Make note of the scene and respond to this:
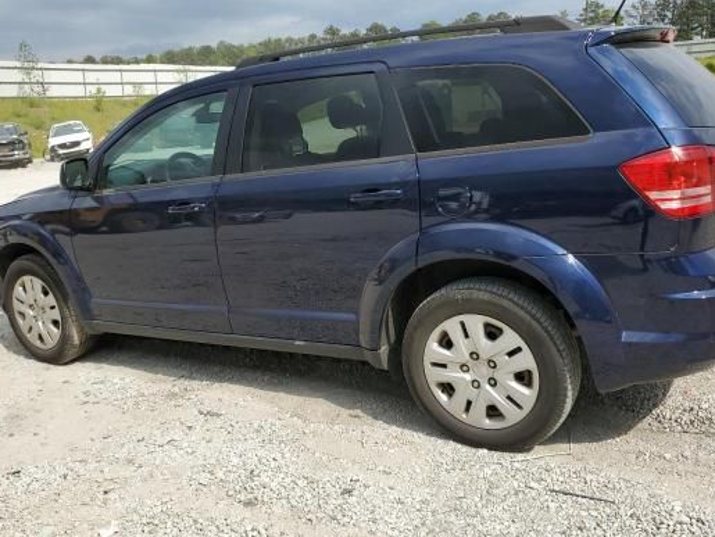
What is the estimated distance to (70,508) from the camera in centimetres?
311

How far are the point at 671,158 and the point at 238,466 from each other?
90.5 inches

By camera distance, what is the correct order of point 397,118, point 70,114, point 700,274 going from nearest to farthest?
1. point 700,274
2. point 397,118
3. point 70,114

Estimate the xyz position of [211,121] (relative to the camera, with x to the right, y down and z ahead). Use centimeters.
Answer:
(-84, -85, 410)

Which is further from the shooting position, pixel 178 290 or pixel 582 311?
pixel 178 290

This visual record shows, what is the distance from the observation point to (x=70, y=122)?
2946 centimetres

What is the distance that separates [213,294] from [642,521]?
2.46 metres

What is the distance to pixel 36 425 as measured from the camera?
13.3ft

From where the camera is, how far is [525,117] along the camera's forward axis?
10.2 ft

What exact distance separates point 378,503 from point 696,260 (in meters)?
1.60

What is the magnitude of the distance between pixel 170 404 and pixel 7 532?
128cm

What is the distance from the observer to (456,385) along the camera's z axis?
3320 millimetres

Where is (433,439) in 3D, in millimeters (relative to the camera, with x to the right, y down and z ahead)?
(370, 827, 3482)

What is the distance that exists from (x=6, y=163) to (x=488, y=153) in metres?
26.9

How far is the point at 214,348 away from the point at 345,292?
1.80 m

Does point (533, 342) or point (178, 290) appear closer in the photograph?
point (533, 342)

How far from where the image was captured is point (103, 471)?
3.42m

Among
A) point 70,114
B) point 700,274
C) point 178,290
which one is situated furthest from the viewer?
point 70,114

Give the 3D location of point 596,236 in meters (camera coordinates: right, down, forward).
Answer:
(0.96, -0.13, 2.91)

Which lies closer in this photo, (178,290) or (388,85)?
(388,85)

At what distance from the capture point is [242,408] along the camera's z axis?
3997mm

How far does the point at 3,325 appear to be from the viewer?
6.14m

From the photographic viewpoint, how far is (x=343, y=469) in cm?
327
